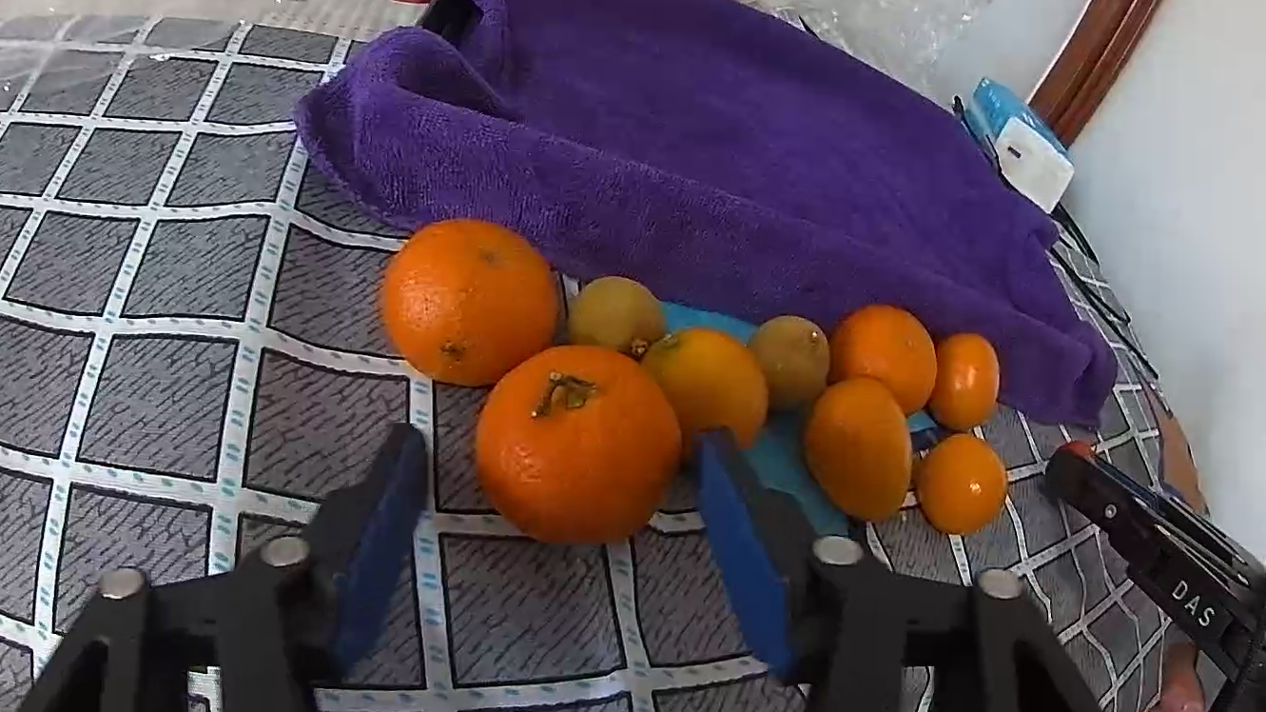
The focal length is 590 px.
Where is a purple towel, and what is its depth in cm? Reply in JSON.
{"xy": [656, 131], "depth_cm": 23.0}
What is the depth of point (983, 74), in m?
0.492
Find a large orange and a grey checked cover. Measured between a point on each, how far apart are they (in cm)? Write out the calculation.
Large orange: pixel (577, 436), depth ≈ 10.3 cm
Grey checked cover: pixel (96, 338), depth ≈ 10.9 cm
Offset across the image ≈ 11.6 cm
Depth offset = 10.9 - 10.3 = 0.6 cm
Distance = √(offset across the image² + depth offset²) = √(11.6² + 0.6²) = 11.6 cm
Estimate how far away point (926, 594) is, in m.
0.061
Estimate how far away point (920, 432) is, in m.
0.176
